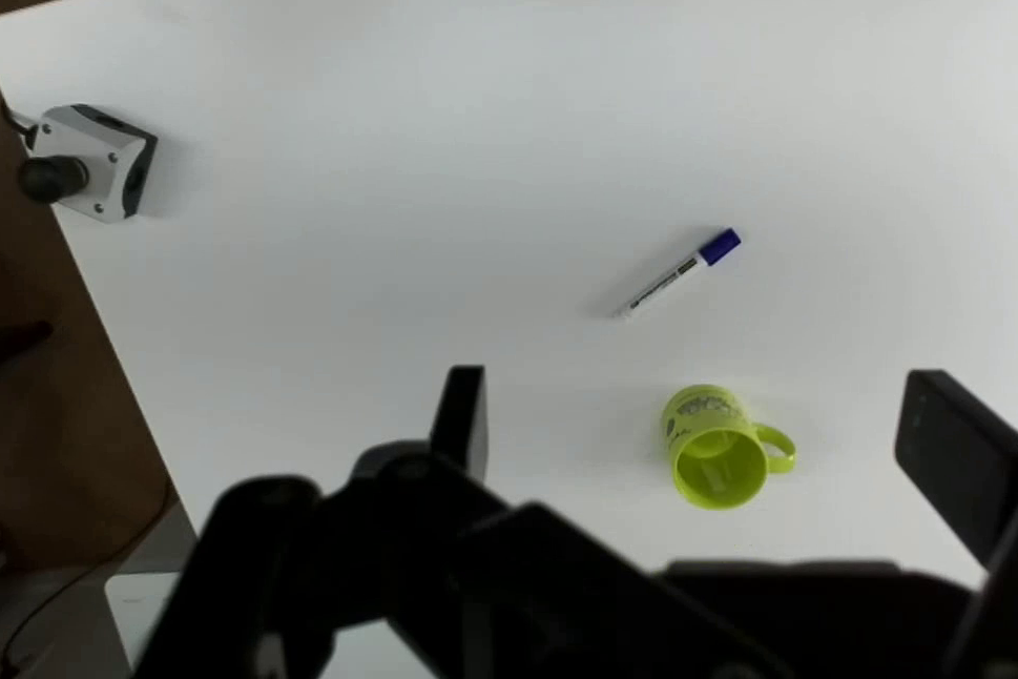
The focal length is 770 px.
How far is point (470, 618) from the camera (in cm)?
9.7
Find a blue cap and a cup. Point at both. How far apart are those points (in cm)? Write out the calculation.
Blue cap: pixel (720, 246), depth ≈ 71.3 cm
Cup: pixel (724, 465), depth ≈ 73.3 cm
Gap in the image plane ≈ 20.7 cm
Depth gap = 73.3 - 71.3 = 2.0 cm
Straight-line distance = √(gap in the image plane² + depth gap²) = √(20.7² + 2.0²) = 20.8 cm
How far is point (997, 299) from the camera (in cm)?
73.5
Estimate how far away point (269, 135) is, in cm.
70.2
